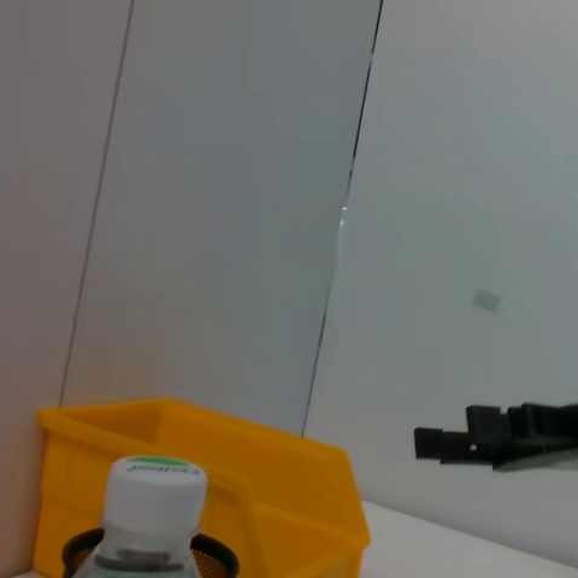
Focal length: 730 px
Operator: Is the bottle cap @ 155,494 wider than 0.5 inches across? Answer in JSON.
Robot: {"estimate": true}
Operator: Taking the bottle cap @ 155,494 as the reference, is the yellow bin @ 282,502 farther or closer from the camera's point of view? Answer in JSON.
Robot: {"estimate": "farther"}
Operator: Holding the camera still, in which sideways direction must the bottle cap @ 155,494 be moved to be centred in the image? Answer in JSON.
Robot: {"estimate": "right"}
